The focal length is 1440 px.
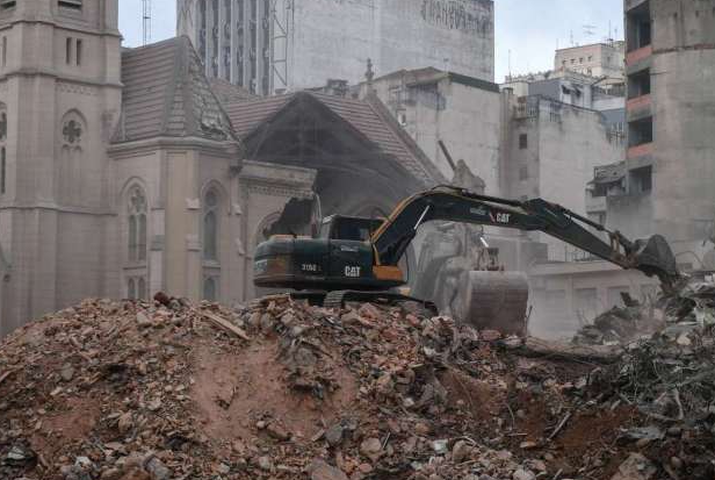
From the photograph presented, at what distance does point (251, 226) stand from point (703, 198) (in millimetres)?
21801

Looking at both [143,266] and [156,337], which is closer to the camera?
[156,337]

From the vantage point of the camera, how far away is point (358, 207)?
63496 mm

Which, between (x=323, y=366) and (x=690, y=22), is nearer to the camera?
(x=323, y=366)

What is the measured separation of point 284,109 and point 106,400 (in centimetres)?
3809

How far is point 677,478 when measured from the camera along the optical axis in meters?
20.4

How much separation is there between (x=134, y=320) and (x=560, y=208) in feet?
33.8

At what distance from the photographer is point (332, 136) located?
63549 mm

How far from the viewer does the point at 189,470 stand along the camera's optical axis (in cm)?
2223

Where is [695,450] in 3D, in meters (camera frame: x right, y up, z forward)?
(4.85, -3.01, 20.75)

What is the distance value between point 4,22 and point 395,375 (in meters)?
37.0

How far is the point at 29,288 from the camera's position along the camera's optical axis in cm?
5486

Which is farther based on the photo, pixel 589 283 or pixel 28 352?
pixel 589 283

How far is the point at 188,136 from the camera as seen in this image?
5576 cm

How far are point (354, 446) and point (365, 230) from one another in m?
7.60

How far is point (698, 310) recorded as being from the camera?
2862cm

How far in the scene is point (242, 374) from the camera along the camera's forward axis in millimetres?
24981

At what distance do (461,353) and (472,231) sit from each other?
27.9 meters

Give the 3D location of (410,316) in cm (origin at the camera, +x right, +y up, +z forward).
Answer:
(104, -151, 2848)

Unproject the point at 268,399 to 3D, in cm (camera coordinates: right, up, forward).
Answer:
(-150, -269, 2438)

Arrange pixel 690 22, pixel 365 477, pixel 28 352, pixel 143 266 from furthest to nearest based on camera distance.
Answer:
pixel 690 22 > pixel 143 266 > pixel 28 352 > pixel 365 477

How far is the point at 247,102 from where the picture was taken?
213 feet

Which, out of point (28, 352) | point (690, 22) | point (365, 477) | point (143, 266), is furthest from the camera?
point (690, 22)
